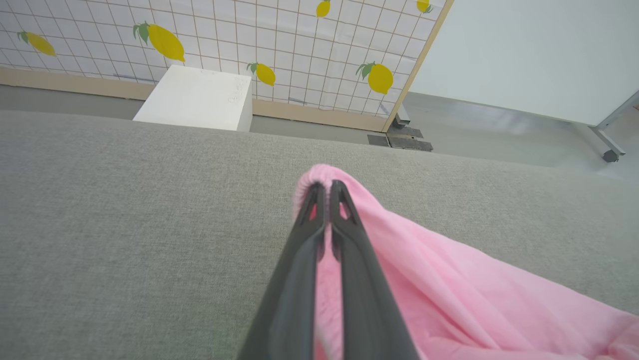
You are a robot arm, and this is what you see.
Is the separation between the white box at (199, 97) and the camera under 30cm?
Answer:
no
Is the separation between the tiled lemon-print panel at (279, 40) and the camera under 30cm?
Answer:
no
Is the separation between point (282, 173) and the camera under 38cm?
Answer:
yes
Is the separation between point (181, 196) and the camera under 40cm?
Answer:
yes
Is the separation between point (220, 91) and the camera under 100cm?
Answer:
yes
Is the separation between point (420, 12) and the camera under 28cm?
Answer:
no
